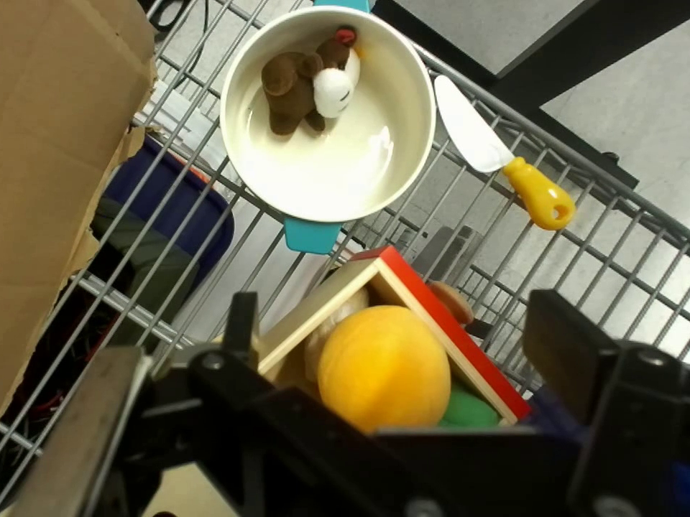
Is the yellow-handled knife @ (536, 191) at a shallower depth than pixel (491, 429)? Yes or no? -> no
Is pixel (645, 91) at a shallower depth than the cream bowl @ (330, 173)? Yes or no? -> no
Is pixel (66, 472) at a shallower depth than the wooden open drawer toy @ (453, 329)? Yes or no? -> yes
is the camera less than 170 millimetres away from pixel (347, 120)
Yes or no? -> no
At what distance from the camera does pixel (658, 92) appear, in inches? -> Looks like 46.0 inches.
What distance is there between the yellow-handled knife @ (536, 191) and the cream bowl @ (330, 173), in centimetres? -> About 13.8 centimetres, straight-line.
